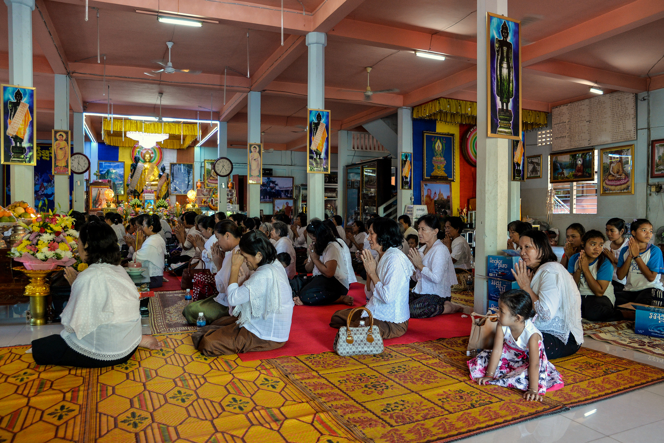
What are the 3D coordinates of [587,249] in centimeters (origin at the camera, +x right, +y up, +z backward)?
(252, -28, -462)

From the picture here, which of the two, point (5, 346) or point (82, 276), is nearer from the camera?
point (82, 276)

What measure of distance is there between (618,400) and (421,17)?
22.1 ft

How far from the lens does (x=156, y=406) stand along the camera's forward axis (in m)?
2.74

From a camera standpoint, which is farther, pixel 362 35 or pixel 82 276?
pixel 362 35

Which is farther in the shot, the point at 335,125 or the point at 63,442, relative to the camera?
the point at 335,125

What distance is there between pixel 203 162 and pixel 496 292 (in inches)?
684

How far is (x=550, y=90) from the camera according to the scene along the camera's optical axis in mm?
12008

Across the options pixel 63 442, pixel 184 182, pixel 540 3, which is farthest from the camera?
pixel 184 182

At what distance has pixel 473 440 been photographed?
2.43 m

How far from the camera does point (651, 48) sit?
9.00 metres

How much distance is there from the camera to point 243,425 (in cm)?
252

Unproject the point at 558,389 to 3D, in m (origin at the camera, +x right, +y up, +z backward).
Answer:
(1.49, -1.10, -3.07)

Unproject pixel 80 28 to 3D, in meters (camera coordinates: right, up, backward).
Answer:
(-4.39, 3.37, -8.17)

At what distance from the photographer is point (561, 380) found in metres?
3.08

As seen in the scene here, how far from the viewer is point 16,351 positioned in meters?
3.68

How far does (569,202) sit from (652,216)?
2.49 metres

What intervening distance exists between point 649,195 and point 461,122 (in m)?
4.99

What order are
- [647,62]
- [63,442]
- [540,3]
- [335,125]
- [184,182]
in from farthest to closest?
[184,182]
[335,125]
[647,62]
[540,3]
[63,442]

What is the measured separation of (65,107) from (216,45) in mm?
3471

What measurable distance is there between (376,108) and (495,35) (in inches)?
361

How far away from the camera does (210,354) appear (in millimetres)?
3637

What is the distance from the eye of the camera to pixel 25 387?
2.98 meters
